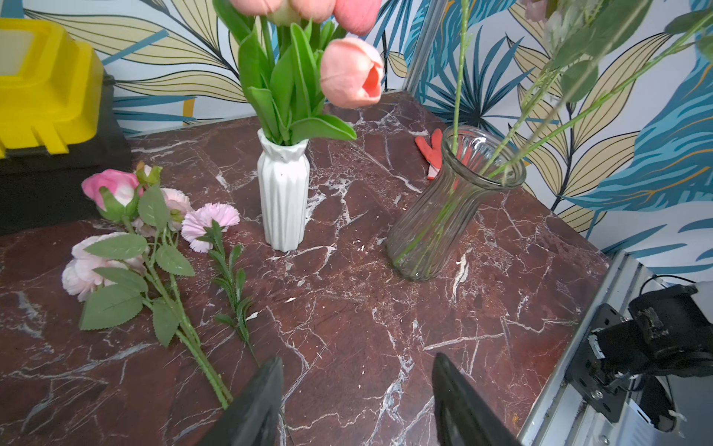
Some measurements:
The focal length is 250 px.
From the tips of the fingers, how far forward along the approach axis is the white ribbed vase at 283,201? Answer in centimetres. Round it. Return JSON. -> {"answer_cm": 22}
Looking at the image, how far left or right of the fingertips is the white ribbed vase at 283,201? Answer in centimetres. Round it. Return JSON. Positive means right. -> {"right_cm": -9}
